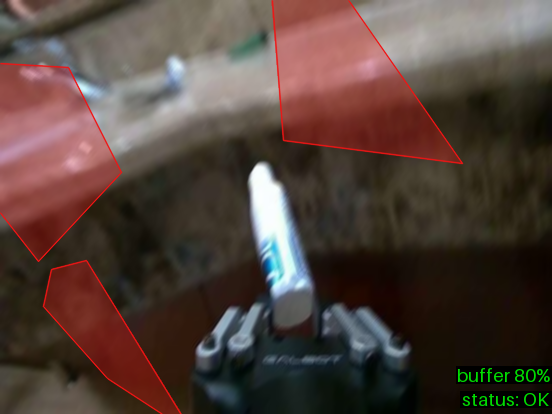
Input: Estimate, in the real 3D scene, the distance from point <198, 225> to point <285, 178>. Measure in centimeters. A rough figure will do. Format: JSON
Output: {"result_cm": 14}
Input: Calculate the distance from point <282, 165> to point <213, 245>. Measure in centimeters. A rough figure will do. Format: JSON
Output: {"result_cm": 14}
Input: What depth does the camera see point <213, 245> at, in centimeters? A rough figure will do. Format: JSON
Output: {"result_cm": 42}
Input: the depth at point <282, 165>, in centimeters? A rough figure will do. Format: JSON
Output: {"result_cm": 38}
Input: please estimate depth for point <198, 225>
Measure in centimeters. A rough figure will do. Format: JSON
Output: {"result_cm": 41}
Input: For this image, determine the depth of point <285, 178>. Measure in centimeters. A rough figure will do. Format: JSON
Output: {"result_cm": 39}
